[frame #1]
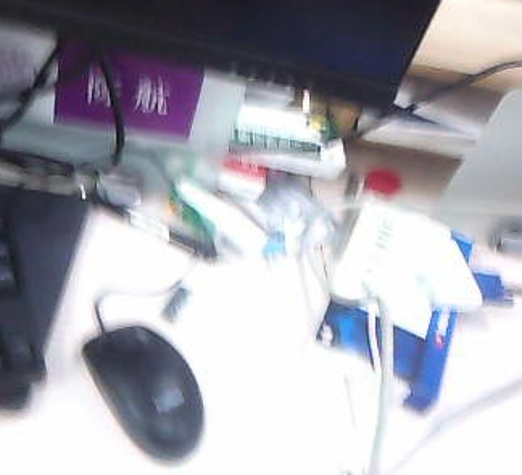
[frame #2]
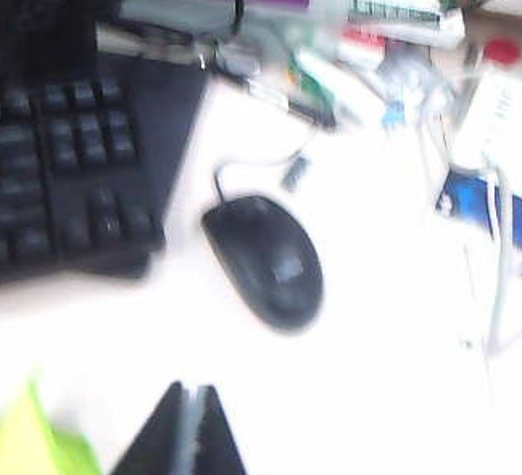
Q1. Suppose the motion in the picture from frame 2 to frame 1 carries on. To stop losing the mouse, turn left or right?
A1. left

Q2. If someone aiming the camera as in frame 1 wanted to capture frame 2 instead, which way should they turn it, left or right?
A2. left

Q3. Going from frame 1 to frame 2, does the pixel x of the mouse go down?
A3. no

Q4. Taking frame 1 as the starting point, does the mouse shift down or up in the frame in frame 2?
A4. up

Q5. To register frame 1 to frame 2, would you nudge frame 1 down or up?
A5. up

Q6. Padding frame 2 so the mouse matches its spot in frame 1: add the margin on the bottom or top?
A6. top

